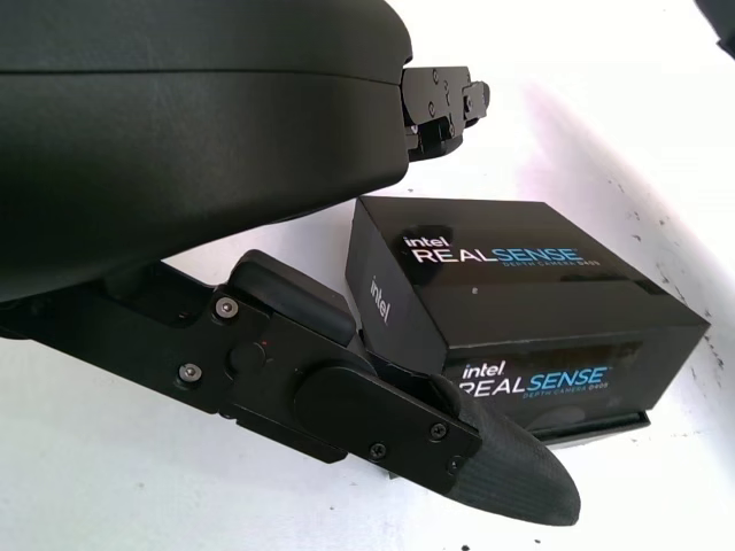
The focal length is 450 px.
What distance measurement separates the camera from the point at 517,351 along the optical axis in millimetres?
128

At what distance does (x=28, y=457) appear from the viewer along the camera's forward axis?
5.70 inches

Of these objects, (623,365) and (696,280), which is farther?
(696,280)

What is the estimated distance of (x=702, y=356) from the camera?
250 millimetres

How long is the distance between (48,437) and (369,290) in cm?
12.0

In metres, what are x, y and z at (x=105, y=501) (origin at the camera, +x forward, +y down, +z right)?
(0.144, 0.074, -0.085)

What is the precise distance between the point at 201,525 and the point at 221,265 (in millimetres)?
99

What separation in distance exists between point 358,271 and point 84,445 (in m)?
0.115

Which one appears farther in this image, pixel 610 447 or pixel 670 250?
pixel 670 250

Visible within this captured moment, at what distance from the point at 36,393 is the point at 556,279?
0.187 m

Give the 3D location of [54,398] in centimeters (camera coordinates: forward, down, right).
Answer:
(15.6, 4.4, -10.9)

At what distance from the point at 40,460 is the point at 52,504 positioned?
0.048 ft

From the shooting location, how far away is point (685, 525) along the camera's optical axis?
0.193 m

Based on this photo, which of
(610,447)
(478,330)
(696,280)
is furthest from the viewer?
(696,280)

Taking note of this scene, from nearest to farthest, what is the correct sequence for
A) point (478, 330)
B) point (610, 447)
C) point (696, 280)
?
point (478, 330) → point (610, 447) → point (696, 280)

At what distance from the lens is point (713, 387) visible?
9.47 inches

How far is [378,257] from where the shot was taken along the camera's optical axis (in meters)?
0.166

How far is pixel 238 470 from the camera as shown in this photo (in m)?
0.160

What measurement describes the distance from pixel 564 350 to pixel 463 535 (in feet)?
0.279

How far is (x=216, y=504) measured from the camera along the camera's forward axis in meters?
0.153

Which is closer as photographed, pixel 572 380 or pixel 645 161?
pixel 572 380

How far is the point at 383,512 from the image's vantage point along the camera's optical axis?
164 mm

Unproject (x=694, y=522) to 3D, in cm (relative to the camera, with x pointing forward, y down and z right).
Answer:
(19.5, 10.9, 14.3)
